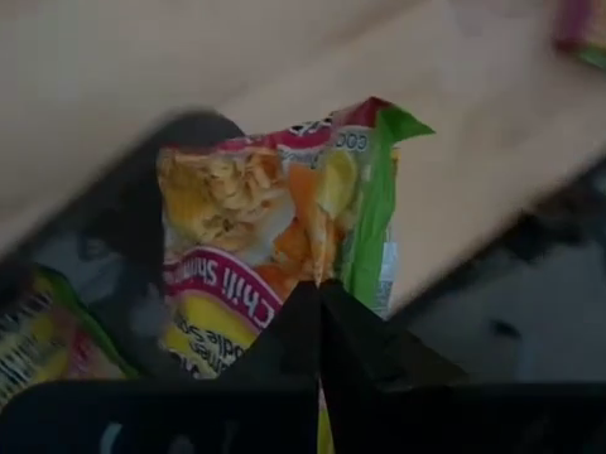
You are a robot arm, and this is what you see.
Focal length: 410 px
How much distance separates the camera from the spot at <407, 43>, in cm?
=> 31.6 cm
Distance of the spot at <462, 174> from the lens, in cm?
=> 35.7 cm
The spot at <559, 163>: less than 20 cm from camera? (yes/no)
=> No
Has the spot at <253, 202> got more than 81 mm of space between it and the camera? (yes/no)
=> Yes
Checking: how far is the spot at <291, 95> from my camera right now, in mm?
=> 287 mm
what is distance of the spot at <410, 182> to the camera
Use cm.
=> 33.8 cm
